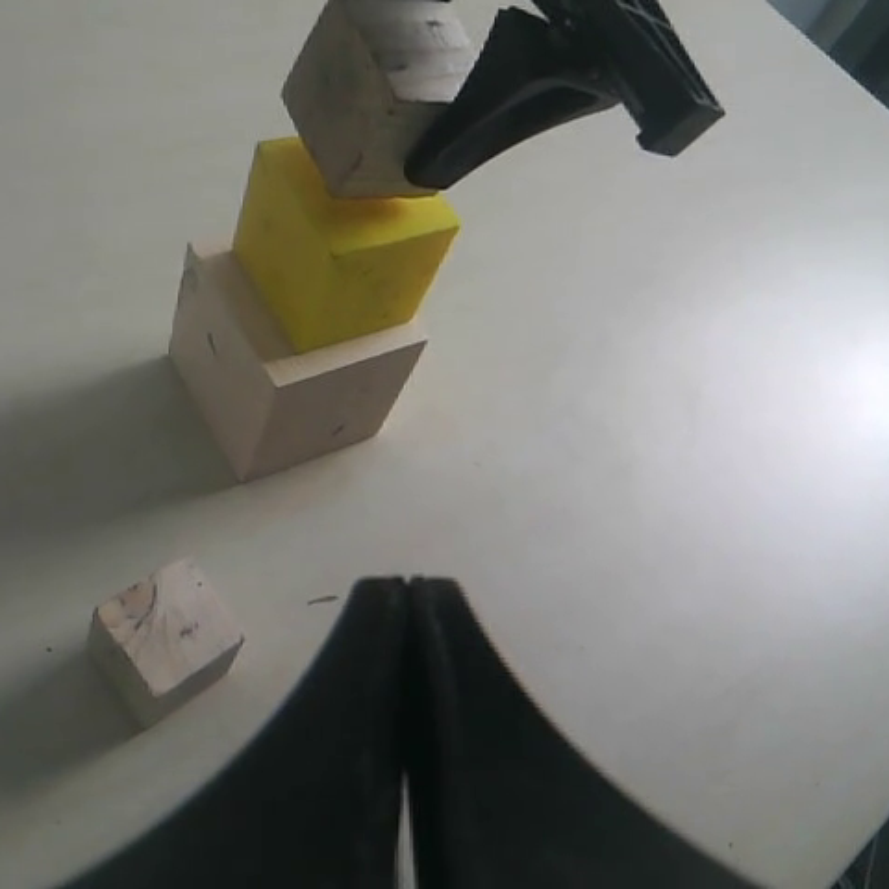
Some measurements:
After img = np.flipud(img), which side of the small cube at (382,65) is the smallest bare wood cube at (163,638) on, left or right?
left

Exchanging the small cube at (382,65) with the smallest bare wood cube at (163,638), does the small cube at (382,65) travel toward the image's right or left side?
left

Which has less clearance from the photo's top edge, the yellow cube at (341,269) or the smallest bare wood cube at (163,638)?
the yellow cube

